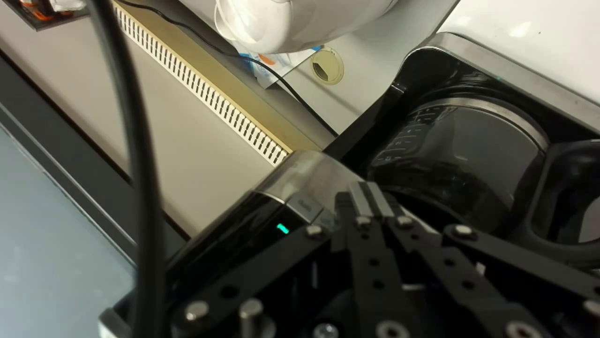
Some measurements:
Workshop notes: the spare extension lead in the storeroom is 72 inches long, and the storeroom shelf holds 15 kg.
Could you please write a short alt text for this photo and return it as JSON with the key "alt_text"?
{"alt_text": "Close-up view from a gripper over a black and silver coffee maker on a counter"}
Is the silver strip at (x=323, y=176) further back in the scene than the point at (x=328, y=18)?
No
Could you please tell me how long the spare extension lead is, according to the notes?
72 inches
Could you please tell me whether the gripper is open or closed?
The gripper appears to be closed.
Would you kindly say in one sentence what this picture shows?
The picture shows a black mechanical gripper in front of a coffee maker with a dark glass carafe, with a white rounded object and a cable nearby.
